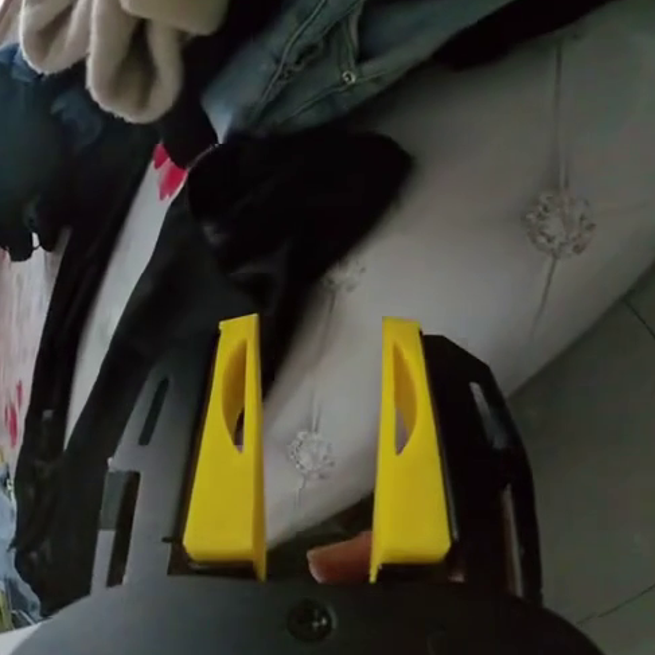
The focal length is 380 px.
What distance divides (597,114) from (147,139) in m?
0.53

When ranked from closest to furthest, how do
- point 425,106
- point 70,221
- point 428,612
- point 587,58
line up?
point 428,612 → point 587,58 → point 425,106 → point 70,221

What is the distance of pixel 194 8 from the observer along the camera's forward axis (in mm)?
151

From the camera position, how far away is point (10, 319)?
3.467 ft

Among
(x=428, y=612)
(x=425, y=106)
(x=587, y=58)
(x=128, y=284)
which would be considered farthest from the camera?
(x=128, y=284)

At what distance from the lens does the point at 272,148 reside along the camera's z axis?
0.26 metres

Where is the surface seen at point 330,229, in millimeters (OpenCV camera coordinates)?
(2, -65, 245)

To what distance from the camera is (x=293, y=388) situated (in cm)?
25.9

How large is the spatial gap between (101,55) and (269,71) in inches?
4.20

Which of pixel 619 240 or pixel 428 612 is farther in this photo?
pixel 619 240

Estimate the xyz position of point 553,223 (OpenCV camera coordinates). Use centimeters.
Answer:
(12.1, -5.5, 17.9)

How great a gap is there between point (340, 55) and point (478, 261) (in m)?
0.14

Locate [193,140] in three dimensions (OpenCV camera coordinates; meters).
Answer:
(-0.135, -0.192, 0.345)

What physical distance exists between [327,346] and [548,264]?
0.465ft

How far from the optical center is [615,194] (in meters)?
0.16

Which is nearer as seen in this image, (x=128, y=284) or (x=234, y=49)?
(x=234, y=49)

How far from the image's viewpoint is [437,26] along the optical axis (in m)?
0.16

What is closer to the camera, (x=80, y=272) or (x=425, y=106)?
(x=425, y=106)

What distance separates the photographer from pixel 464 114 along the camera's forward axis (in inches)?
8.21

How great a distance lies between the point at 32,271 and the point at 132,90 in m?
0.94

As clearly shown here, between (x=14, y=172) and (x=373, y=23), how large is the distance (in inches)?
25.79

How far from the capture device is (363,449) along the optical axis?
23.0 cm

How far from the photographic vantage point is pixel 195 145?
353 millimetres
